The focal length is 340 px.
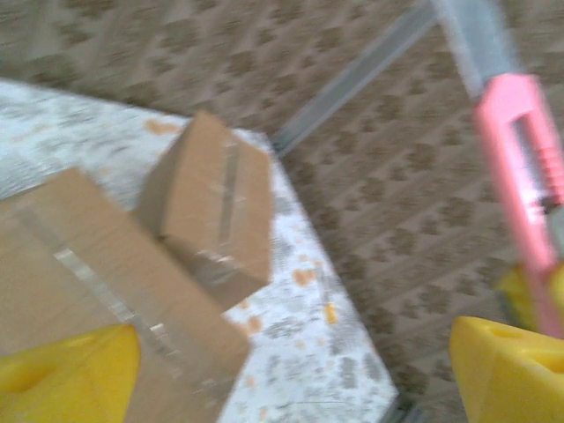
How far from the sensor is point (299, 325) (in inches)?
25.04

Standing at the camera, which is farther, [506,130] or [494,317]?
[494,317]

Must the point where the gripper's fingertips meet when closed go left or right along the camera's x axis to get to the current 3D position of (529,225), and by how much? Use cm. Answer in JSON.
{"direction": "right", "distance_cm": 9.5}

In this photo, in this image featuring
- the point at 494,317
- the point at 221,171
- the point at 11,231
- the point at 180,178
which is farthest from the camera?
the point at 494,317

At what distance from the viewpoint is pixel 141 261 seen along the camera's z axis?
0.965 ft

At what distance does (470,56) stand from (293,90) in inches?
29.29

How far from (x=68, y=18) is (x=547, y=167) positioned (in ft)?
1.877

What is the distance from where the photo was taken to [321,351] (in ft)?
2.107

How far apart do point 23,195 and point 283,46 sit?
565mm

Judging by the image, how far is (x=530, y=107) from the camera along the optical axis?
0.124 metres

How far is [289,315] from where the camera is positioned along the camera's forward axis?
632 mm

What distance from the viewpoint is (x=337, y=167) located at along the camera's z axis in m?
0.890

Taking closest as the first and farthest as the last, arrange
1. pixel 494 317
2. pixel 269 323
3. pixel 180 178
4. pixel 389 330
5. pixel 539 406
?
pixel 539 406 → pixel 180 178 → pixel 269 323 → pixel 494 317 → pixel 389 330

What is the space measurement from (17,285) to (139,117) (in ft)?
1.551

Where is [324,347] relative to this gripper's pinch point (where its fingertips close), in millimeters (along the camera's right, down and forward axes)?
(74, 224, 559)

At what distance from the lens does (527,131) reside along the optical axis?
12.7cm

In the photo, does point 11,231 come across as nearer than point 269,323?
Yes

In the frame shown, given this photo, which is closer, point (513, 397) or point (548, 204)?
point (513, 397)

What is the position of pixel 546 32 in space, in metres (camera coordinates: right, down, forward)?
(0.479, -0.329, 0.623)

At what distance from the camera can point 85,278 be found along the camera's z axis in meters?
0.254

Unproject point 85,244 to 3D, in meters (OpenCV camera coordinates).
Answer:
(-0.156, 0.025, 0.266)

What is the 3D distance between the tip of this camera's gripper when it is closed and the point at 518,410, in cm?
5.2

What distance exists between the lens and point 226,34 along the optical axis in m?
0.599

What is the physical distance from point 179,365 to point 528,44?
0.787 meters

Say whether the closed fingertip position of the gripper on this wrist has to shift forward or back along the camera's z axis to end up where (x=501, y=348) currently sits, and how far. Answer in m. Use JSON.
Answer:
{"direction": "back", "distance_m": 0.022}

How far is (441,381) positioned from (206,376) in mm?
648

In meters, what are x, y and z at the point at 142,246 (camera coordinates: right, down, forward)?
(-0.126, 0.030, 0.303)
